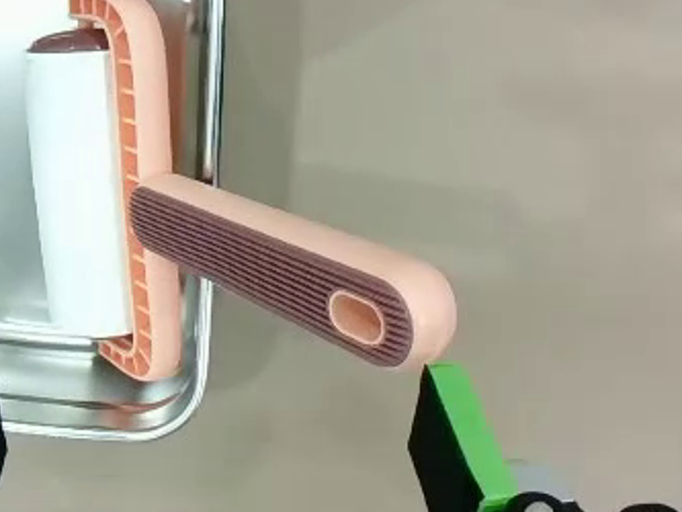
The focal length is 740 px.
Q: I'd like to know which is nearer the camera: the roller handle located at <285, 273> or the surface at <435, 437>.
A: the surface at <435, 437>
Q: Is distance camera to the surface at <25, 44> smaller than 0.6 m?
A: yep
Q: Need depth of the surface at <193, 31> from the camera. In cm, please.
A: around 24.5 cm
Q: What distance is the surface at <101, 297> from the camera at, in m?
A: around 0.243 m
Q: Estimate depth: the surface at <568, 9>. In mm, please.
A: around 270 mm
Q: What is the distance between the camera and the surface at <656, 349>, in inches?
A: around 13.1 in
